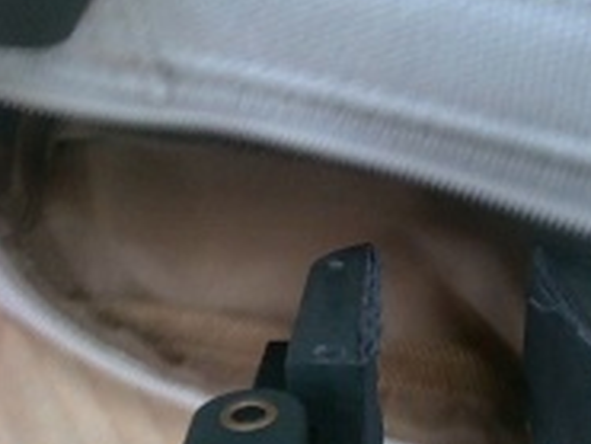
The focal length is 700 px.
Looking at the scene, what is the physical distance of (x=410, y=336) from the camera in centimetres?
10.1

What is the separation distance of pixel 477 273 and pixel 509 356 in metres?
0.013

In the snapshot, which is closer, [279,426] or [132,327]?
[279,426]

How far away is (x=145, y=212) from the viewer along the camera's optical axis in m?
0.119

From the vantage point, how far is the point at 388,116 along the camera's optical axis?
2.98 inches

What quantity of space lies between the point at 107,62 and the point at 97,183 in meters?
0.036

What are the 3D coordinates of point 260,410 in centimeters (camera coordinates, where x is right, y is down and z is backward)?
(-0.3, 1.7, -6.4)

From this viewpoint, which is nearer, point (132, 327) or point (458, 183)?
point (458, 183)

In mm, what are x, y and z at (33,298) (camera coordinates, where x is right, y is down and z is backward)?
(-42, 13, -120)

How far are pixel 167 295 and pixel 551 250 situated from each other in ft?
0.194

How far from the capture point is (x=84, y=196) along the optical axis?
0.413ft

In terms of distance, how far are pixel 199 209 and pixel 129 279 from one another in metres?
0.016

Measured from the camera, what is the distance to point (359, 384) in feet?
0.217

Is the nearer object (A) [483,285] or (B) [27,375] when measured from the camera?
(A) [483,285]

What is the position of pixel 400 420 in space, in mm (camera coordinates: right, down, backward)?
(15, 28, -97)

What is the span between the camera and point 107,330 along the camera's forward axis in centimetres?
11.3

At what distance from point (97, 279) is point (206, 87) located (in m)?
0.047

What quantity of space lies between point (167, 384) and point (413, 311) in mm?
39

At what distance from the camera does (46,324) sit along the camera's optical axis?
4.64 inches

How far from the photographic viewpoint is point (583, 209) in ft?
0.228

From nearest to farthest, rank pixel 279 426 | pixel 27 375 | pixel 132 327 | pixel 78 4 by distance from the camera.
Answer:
pixel 279 426
pixel 78 4
pixel 132 327
pixel 27 375

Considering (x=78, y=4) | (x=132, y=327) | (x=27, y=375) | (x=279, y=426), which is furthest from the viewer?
(x=27, y=375)

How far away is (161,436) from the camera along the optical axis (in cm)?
11.3
